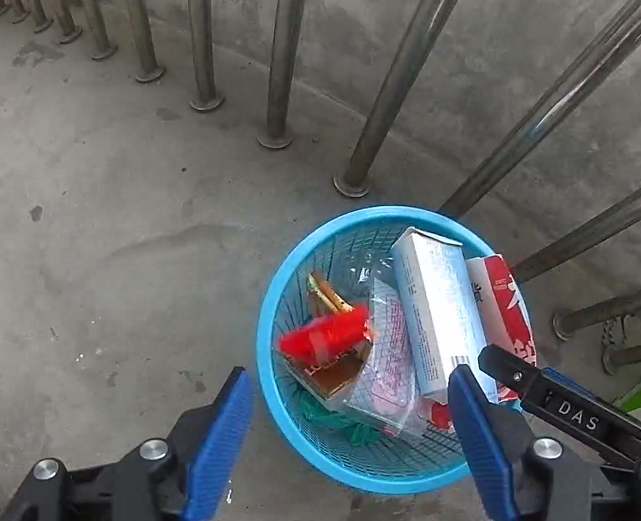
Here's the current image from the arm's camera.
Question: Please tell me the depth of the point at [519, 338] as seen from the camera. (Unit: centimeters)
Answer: 30.1

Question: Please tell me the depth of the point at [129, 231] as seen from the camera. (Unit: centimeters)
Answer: 52.5

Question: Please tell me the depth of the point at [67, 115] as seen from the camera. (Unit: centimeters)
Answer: 57.3

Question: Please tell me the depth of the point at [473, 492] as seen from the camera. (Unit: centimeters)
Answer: 47.6

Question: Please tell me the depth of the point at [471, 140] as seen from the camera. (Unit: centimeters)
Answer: 55.1

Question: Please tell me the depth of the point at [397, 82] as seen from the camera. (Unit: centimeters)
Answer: 37.9

